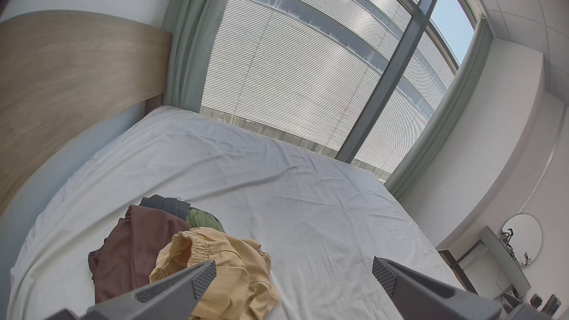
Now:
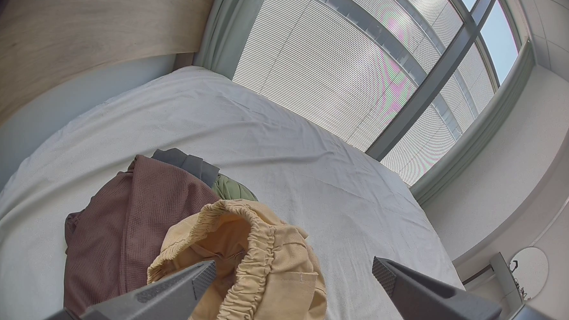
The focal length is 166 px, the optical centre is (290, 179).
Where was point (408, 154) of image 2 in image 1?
[377, 151]
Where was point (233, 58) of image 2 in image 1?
[197, 93]
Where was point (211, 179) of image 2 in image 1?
[184, 213]
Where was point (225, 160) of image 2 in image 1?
[196, 195]
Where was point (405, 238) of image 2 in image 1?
[371, 233]
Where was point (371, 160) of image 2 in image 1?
[339, 163]
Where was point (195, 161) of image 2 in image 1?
[171, 202]
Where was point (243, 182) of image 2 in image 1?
[210, 211]
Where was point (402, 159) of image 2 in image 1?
[372, 157]
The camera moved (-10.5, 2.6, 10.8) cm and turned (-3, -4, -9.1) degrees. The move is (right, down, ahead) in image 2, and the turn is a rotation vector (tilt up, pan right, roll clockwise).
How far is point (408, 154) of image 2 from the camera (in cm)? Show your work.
Same point in image 1: (377, 151)
Lens distortion: too large to triangulate
Depth by eye ≈ 141.3 cm
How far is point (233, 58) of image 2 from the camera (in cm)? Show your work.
Same point in image 1: (197, 93)
Lens distortion: too large to triangulate
Depth by eye ≈ 84.7 cm
